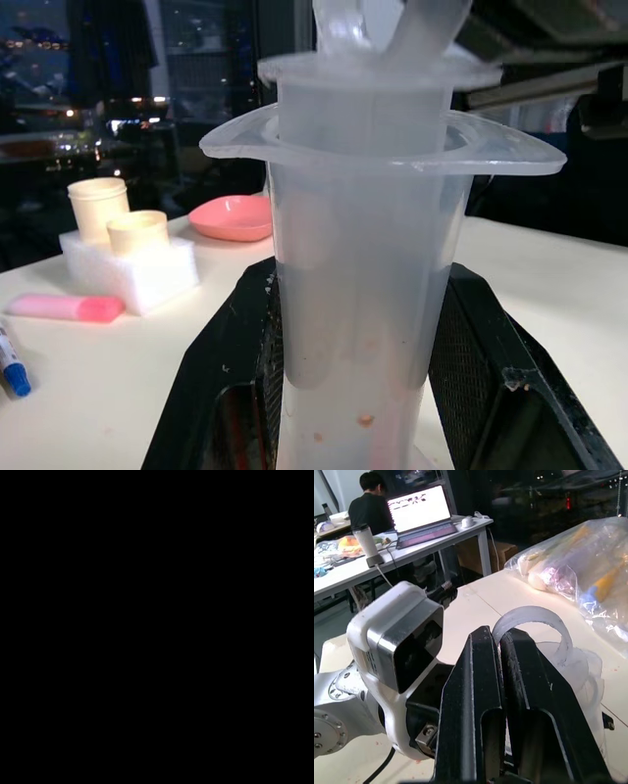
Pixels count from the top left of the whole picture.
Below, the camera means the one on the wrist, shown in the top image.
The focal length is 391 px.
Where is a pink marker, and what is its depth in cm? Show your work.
Pixel: (64, 306)
Endpoints: (65, 296), (65, 320)
Size in the image = 320 − 296 = 24 px
Actual size ≈ 2.5 cm
Distance from the camera = focal length × actual size ÷ size in the image = 391 × 2.5 ÷ 24 = 40.7 cm
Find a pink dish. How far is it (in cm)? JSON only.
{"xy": [235, 217], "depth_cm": 65.2}
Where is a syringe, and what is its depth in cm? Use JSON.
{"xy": [362, 293], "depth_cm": 7.0}
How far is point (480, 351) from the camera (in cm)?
6.3
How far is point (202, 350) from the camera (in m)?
0.066
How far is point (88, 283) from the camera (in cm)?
44.0
